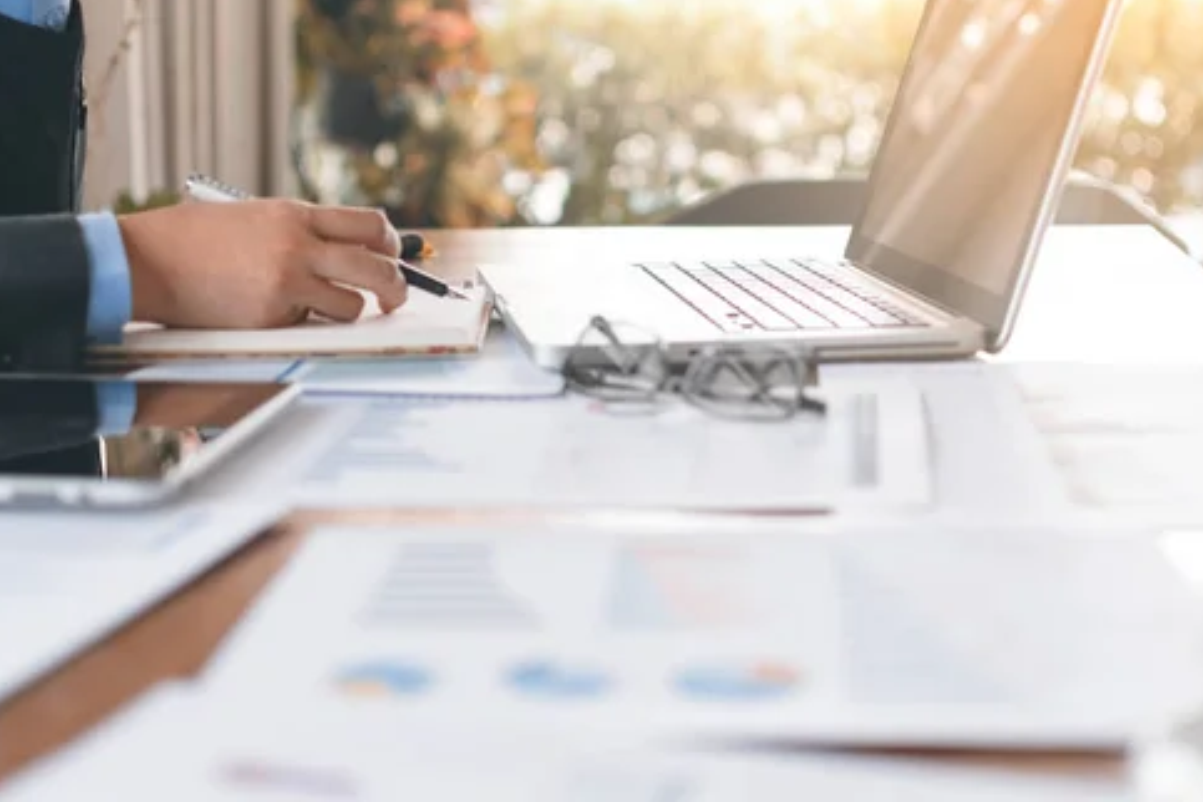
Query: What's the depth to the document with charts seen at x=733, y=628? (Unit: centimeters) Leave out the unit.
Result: 83.5
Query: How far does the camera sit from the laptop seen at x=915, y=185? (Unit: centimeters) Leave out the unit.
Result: 136.6
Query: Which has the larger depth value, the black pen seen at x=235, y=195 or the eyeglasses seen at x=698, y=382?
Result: black pen
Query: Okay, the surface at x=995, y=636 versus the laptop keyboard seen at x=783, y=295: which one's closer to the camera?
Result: surface at x=995, y=636
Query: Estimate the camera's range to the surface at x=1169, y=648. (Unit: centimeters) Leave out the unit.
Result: 82.4
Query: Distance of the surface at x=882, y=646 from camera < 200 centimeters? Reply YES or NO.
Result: YES
